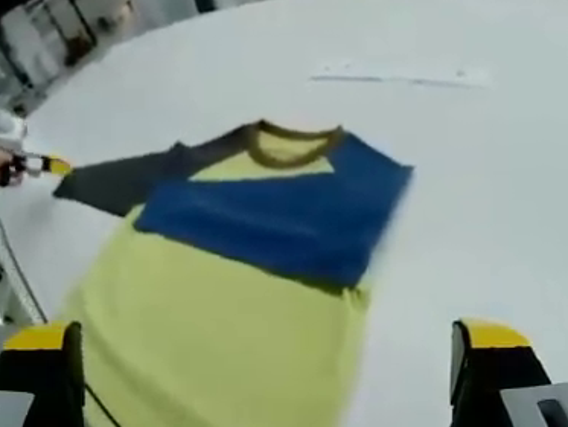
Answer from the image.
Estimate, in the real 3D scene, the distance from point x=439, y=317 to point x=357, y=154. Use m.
The distance of point x=439, y=317 from point x=357, y=154 is about 0.209 meters.
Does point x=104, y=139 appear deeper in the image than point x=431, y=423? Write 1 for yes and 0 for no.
1
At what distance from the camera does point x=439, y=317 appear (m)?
The camera depth at point x=439, y=317 is 0.232 meters.
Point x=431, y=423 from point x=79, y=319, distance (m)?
Point x=431, y=423 and point x=79, y=319 sit about 0.387 meters from each other.
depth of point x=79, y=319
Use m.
The range from the camera to point x=79, y=319 is 0.329 meters.
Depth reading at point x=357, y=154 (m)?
In camera coordinates, point x=357, y=154 has a depth of 0.367 meters.
